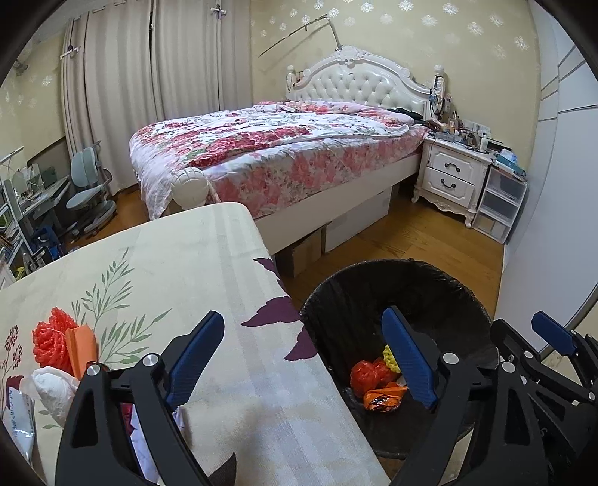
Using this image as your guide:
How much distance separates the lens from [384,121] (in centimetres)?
120.6

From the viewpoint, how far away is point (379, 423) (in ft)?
0.679

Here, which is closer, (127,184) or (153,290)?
(153,290)

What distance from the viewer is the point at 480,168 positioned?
1132 millimetres

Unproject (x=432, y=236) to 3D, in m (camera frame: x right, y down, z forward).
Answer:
(0.855, -0.093, 1.313)

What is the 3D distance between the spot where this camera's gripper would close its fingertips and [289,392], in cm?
6.0

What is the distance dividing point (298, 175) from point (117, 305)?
0.661 meters

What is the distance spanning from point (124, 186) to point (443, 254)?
317.0cm

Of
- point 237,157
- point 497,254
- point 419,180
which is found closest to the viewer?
point 237,157

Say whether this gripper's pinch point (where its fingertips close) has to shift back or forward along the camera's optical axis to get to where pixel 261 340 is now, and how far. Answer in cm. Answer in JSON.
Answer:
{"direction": "forward", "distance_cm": 3.3}

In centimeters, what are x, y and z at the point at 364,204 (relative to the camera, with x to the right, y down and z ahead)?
(35.8, -25.9, 122.8)

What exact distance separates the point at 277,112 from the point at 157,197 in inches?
65.96

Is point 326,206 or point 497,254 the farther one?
point 497,254

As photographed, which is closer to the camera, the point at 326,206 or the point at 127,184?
the point at 326,206

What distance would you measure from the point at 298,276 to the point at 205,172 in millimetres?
676

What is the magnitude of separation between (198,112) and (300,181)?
96.90 inches

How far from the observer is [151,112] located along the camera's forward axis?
1847 mm

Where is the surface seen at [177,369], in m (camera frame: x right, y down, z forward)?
(-0.045, 0.043, 0.066)

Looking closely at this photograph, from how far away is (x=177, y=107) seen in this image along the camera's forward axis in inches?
80.35

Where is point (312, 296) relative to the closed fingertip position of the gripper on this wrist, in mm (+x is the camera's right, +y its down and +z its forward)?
(15, 21, 146)

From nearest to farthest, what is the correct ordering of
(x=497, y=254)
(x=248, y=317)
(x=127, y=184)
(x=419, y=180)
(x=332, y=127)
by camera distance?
(x=248, y=317), (x=332, y=127), (x=497, y=254), (x=419, y=180), (x=127, y=184)

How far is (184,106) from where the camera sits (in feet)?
6.859

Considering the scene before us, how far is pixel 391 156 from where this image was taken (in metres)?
1.133

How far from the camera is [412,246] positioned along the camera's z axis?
1.246 metres

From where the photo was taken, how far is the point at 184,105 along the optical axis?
2.088 meters

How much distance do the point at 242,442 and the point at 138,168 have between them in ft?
3.627

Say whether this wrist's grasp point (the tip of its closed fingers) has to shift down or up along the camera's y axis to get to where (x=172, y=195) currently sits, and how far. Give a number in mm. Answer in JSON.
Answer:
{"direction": "up", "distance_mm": 166}
